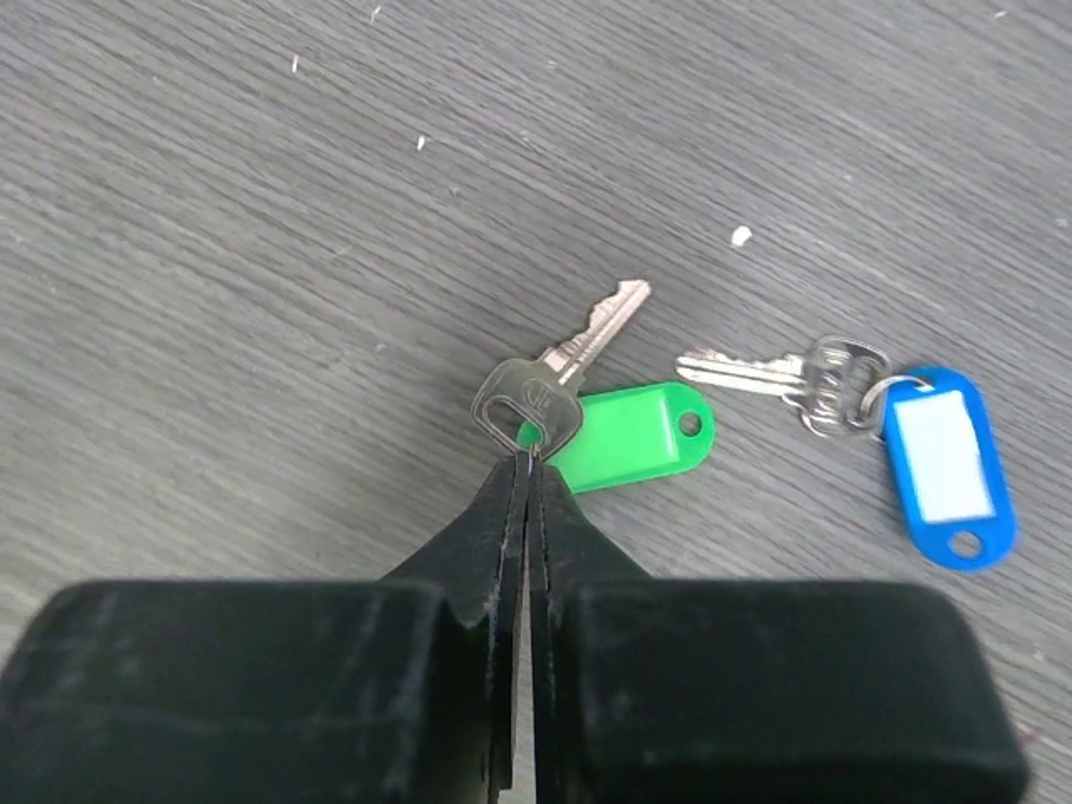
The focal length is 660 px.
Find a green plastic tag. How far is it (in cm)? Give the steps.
Location: (654, 431)
Opposite edges: (562, 448), (714, 419)
Size in the image = √((714 − 562)² + (448 − 419)²) = 155 px
True size ≈ 3.8 cm
Depth = focal length × true size ÷ size in the image = 660 × 3.8 ÷ 155 = 16.2 cm
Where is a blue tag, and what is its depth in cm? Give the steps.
Location: (940, 439)
Opposite edges: (919, 367), (975, 571)
Size in the image = √((975 − 919)² + (571 − 367)²) = 212 px
True size ≈ 5.1 cm
Depth = focal length × true size ÷ size in the image = 660 × 5.1 ÷ 212 = 15.9 cm
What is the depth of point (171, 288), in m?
0.155
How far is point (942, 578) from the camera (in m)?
0.166
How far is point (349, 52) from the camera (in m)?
0.153
